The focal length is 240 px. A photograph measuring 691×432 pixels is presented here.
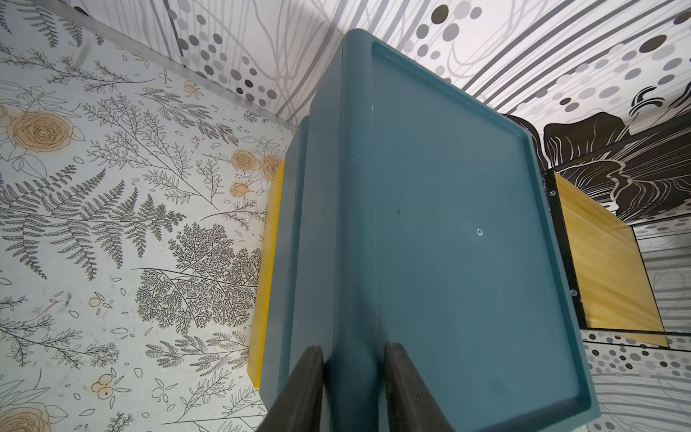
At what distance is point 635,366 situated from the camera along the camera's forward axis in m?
0.56

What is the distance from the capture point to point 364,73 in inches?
5.15

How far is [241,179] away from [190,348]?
0.18 m

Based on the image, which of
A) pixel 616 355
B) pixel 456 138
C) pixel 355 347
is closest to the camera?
pixel 355 347

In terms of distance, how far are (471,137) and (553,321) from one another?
13.4 cm

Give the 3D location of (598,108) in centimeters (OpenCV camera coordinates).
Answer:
(32.2, -13.3, 31.2)

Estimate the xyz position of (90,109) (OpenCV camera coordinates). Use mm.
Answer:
(-265, -103, 246)

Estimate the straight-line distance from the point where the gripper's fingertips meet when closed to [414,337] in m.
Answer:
0.03

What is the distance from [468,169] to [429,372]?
0.393 feet

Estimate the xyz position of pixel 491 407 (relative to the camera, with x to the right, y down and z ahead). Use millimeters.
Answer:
(71, 89, 121)

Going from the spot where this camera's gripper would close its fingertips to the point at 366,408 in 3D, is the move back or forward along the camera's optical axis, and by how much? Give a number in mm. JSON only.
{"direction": "back", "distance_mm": 17}

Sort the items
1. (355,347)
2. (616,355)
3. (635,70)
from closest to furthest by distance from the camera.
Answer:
(355,347), (635,70), (616,355)

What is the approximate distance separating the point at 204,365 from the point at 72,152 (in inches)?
9.10

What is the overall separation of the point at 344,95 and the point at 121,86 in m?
0.29

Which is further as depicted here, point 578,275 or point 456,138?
point 578,275

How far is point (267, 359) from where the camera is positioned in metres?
0.17

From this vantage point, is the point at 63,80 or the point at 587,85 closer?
the point at 63,80

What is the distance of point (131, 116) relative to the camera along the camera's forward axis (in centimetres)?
26.3

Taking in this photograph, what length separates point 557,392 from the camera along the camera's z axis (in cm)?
15.0

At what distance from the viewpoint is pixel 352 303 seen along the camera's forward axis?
3.51 inches

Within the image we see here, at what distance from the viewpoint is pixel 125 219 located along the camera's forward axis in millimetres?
239

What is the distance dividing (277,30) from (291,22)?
0.02m

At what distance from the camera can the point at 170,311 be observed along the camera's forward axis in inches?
9.40

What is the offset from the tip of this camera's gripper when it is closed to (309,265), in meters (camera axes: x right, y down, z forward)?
(-0.022, -0.026, 0.037)

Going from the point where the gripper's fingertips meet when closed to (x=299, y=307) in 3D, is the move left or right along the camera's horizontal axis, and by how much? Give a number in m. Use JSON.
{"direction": "left", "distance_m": 0.028}

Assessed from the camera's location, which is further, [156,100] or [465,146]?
[156,100]

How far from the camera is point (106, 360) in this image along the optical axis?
0.687ft
